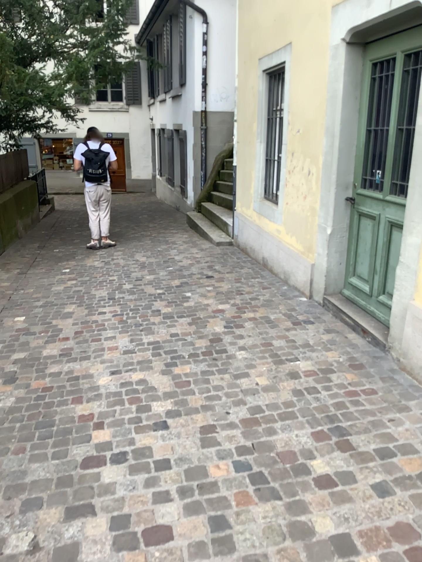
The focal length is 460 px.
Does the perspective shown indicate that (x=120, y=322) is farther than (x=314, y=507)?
Yes

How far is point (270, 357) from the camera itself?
10.3 ft

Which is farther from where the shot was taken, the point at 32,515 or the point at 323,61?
the point at 323,61

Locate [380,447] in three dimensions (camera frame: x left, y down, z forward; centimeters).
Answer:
(-79, 80, 214)

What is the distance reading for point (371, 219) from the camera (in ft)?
11.7

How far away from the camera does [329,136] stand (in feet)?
12.3

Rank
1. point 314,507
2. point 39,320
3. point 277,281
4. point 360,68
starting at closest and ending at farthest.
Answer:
1. point 314,507
2. point 360,68
3. point 39,320
4. point 277,281

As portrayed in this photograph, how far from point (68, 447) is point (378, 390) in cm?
170

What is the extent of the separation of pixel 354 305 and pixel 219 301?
1185 millimetres

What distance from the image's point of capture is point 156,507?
1870mm

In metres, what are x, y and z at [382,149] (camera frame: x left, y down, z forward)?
(-1.23, -0.89, 3.30)

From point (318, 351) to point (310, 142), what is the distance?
6.34 ft

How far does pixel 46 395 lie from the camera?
2789 mm

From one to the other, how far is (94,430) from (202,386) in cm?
69

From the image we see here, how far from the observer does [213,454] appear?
2.16 metres

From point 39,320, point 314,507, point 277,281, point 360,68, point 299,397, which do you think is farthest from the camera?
point 277,281

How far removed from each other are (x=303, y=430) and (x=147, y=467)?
79cm

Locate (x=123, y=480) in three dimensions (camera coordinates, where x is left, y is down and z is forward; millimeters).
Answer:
(380, 900, 2025)

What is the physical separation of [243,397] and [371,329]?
4.18 feet

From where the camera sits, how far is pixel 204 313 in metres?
3.97

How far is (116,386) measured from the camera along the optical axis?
2848mm

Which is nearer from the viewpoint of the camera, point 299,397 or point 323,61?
point 299,397

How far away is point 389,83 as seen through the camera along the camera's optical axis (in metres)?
3.16
